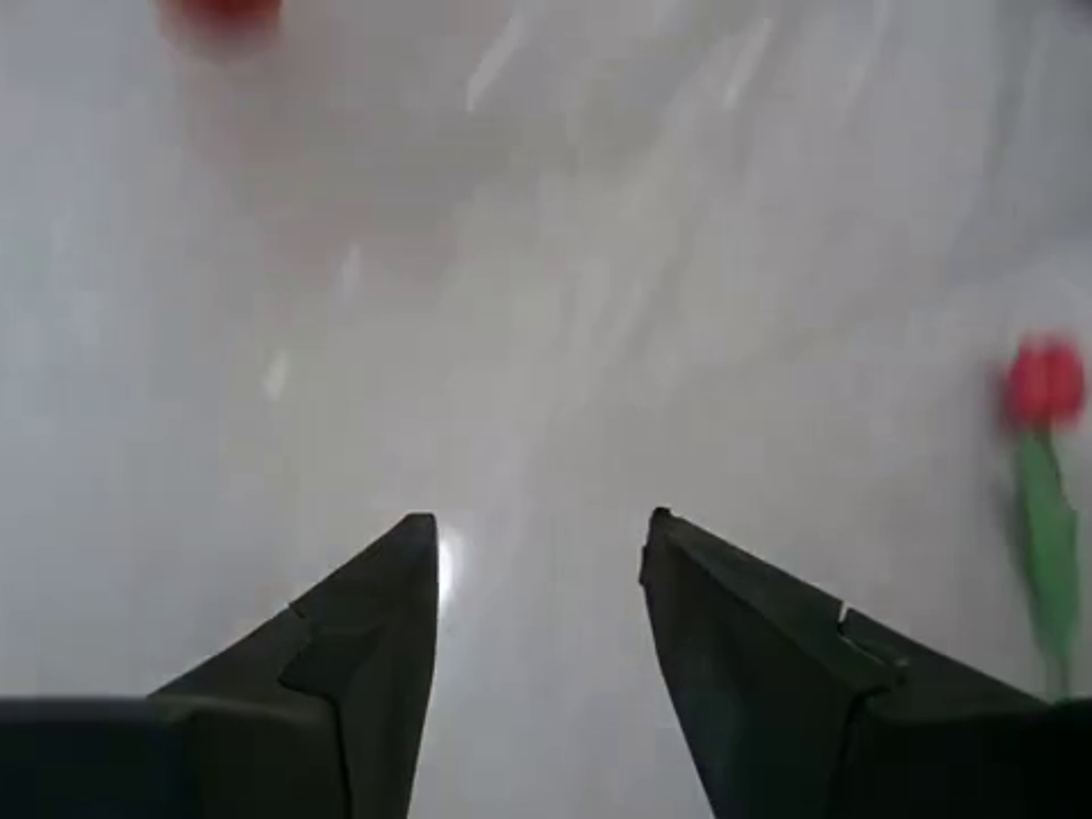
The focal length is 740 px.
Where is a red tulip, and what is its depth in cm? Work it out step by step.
Position in the image: (1047, 371)
Endpoints: (1044, 337), (1044, 428)
Apparent size = 428 - 337 = 91 px
True size: about 5.1 cm
Depth = focal length * true size / apparent size = 740 * 5.1 / 91 = 41.5 cm
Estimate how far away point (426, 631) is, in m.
0.092
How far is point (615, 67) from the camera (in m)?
0.373
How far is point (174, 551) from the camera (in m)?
0.269
